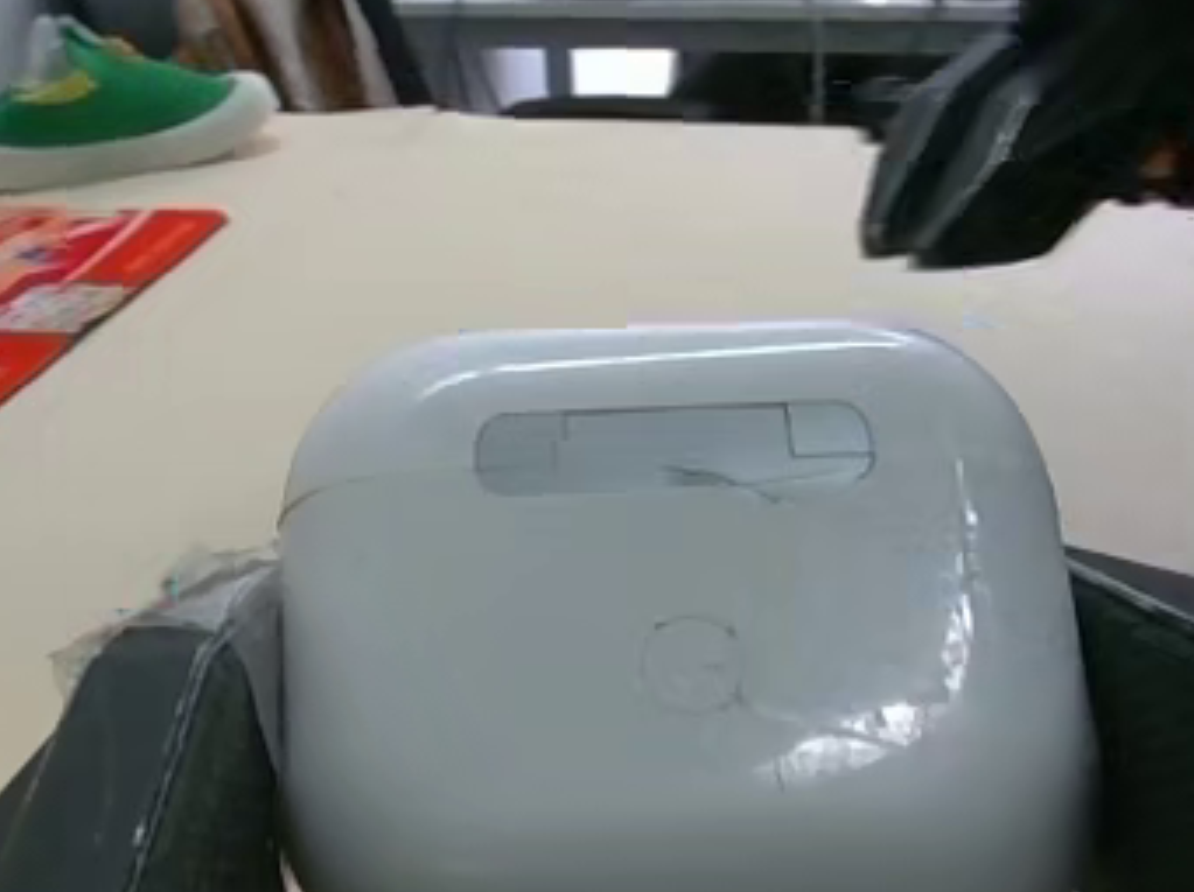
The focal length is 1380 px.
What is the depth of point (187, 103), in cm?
77.6
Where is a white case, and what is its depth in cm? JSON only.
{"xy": [681, 652], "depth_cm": 8.6}
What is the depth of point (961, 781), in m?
0.081
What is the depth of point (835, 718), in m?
0.083
